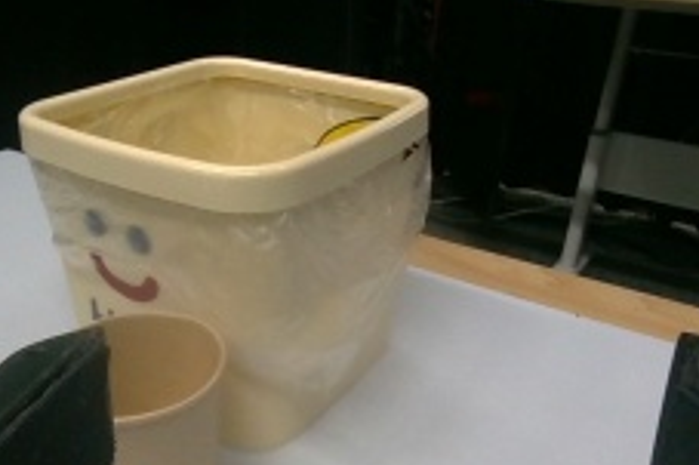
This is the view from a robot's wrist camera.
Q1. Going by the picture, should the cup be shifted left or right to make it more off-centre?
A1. left

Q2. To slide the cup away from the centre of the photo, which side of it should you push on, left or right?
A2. right

